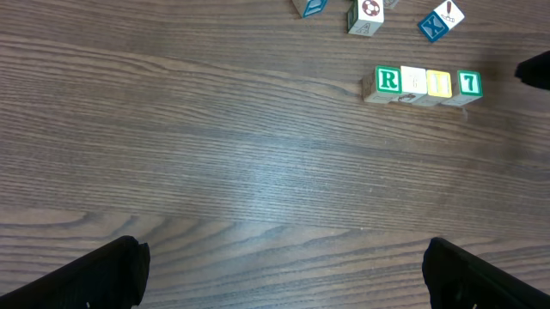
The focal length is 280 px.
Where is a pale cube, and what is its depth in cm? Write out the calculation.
Pixel: (412, 81)
Edges: (409, 102), (414, 67)
Size in pixels = sqrt((414 - 409)^2 + (102 - 67)^2) = 35 px
Real size ≈ 3.8 cm
Distance = focal length * real size / size in pixels = 280 * 3.8 / 35 = 30.4 cm
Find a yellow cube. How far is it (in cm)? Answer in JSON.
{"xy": [438, 82], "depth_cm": 30.5}
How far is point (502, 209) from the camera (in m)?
0.33
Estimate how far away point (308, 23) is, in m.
0.33
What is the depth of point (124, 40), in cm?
28.4
